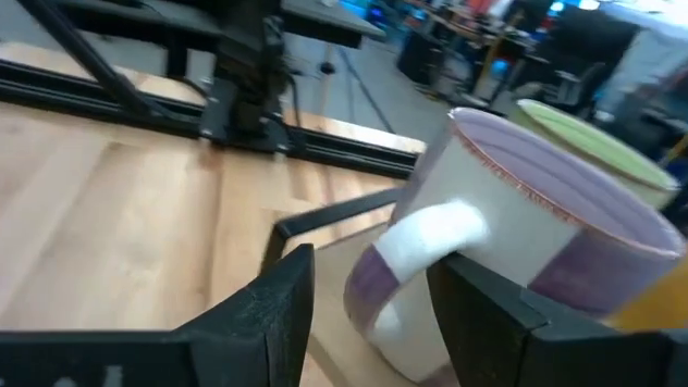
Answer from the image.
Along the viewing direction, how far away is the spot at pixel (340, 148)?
60.7 centimeters.
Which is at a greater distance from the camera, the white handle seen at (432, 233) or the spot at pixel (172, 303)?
The spot at pixel (172, 303).
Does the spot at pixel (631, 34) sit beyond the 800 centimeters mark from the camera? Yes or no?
No.
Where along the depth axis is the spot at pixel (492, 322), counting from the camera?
6.9 centimeters.
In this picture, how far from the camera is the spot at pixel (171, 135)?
48.7 centimeters.
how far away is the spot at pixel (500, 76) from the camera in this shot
436.7 centimeters.
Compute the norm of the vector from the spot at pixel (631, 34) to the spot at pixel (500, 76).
163.0 centimeters.
